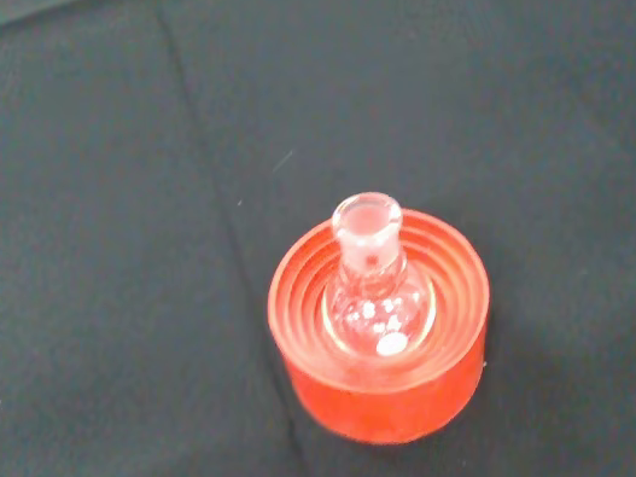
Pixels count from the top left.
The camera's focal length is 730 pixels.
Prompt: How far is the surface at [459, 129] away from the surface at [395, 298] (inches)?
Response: Close to 6.4 in.

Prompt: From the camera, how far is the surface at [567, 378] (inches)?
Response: It's about 13.3 in away.

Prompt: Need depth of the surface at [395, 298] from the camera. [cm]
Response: About 30.5 cm.

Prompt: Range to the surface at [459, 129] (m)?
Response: Looks like 0.433 m.

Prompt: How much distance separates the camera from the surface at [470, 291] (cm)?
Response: The camera is 31.5 cm from the surface at [470, 291].

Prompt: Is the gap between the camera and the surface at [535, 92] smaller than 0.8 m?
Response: yes

